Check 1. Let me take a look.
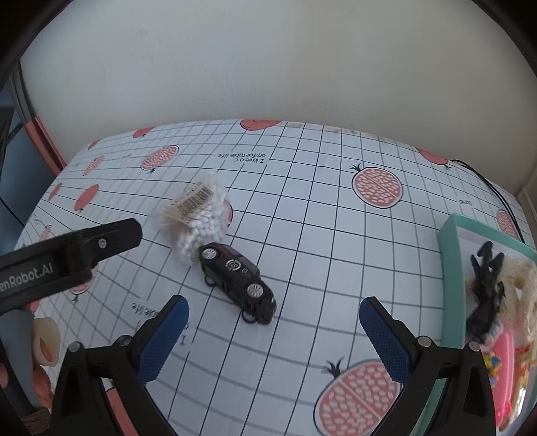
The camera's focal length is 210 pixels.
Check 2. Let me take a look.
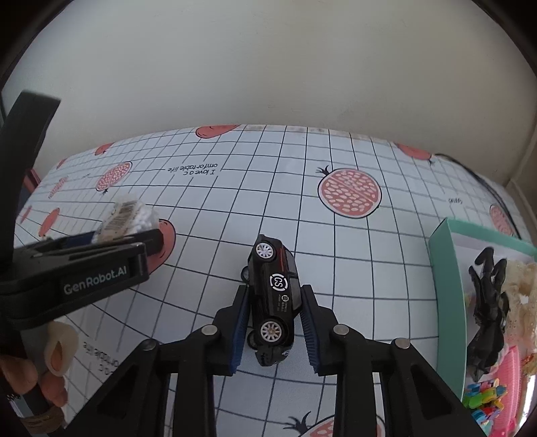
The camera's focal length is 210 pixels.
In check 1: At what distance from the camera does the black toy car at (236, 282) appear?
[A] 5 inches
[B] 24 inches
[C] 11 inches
[A] 5 inches
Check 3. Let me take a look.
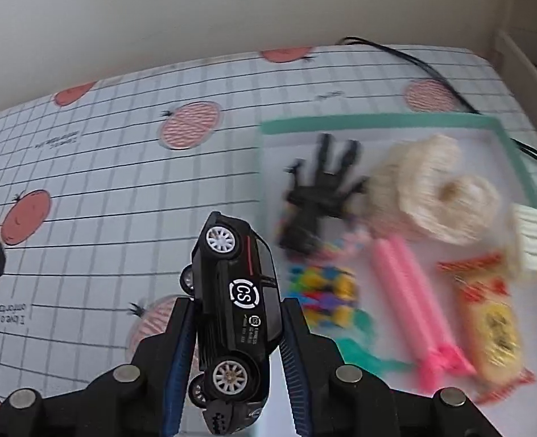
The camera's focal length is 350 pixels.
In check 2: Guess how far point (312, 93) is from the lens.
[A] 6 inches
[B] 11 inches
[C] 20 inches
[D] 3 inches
[B] 11 inches
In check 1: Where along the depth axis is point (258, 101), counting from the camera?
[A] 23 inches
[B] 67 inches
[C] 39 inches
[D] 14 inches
[D] 14 inches
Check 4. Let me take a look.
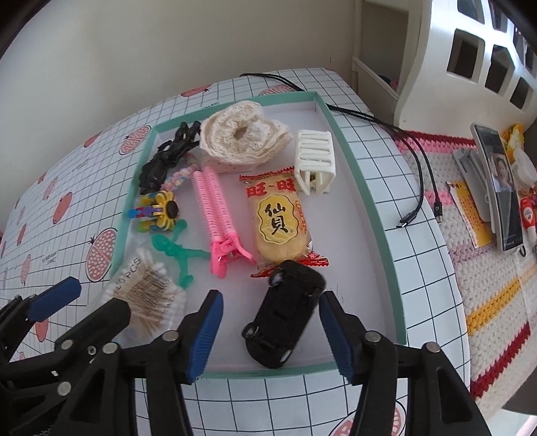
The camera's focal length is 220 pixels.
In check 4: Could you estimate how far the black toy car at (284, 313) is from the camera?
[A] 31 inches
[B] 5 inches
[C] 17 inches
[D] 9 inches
[B] 5 inches
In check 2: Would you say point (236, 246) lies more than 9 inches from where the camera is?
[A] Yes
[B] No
[B] No
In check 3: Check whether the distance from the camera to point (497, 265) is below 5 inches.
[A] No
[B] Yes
[A] No
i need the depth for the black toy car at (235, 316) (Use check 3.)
4 inches
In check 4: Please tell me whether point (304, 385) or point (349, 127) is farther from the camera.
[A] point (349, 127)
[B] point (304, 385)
[A] point (349, 127)
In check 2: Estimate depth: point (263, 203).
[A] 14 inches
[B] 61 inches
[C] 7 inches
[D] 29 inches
[C] 7 inches
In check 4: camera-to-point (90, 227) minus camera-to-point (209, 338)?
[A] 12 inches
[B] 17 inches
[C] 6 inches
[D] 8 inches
[C] 6 inches
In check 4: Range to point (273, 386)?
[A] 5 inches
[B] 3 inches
[A] 5 inches
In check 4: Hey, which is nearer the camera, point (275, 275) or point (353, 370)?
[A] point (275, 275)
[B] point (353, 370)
[B] point (353, 370)
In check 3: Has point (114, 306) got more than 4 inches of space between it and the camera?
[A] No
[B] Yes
[B] Yes
